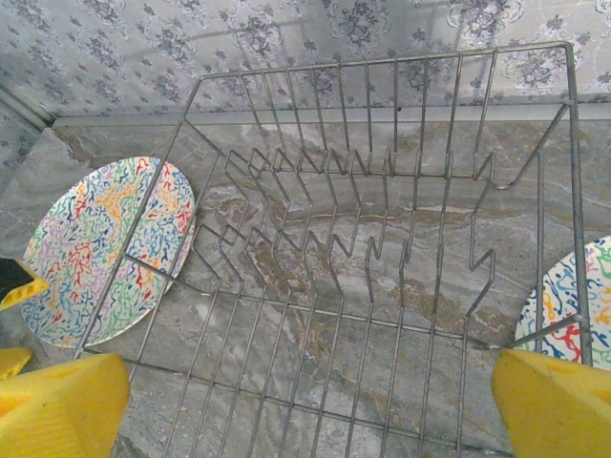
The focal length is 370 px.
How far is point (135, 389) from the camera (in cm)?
37.3
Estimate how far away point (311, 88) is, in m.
0.465
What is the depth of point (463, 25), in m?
0.348
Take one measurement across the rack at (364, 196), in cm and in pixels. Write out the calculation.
Physical size ~ 33.2 cm
Edge pixels: (110, 272), (583, 245)
Size in the image = sqrt((583 - 110)**2 + (272 - 245)**2) = 474 px
